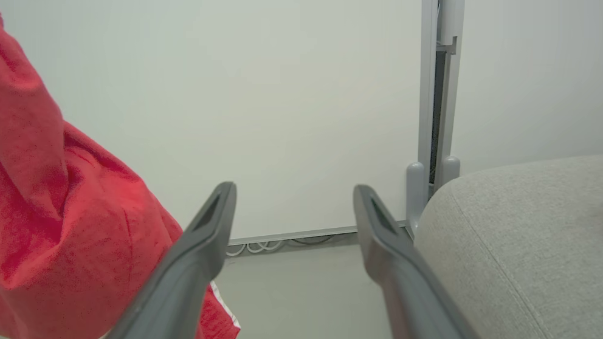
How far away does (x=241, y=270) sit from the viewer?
0.798m

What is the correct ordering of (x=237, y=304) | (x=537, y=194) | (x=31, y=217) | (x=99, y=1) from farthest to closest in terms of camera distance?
(x=237, y=304) → (x=99, y=1) → (x=537, y=194) → (x=31, y=217)

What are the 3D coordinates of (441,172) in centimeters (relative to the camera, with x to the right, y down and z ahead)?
(33.0, 0.6, 70.5)

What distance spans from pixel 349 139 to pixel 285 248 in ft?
1.249

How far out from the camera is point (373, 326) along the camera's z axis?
1.962ft

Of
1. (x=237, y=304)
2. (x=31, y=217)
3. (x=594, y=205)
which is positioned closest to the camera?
(x=31, y=217)

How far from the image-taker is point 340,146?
67.1 cm

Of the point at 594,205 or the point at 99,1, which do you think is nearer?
the point at 594,205

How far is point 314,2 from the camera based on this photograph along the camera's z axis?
54.6 cm

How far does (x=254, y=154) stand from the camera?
67.9cm

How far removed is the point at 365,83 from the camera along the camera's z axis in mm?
611

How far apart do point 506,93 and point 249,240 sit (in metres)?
0.689

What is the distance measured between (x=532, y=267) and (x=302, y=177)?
1.623 ft

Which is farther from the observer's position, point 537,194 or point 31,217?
point 537,194

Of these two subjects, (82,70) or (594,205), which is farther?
(82,70)

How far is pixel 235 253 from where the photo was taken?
2.795 ft

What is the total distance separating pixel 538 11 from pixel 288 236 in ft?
2.350

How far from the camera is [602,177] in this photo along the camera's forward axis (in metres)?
0.334

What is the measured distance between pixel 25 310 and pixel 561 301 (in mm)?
341

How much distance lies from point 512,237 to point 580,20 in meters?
0.548

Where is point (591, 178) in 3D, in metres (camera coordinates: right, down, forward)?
(0.340, 0.010, 0.339)

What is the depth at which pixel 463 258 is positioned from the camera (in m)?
0.326

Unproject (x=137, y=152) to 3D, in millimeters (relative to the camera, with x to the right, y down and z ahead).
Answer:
(-378, -39, 677)
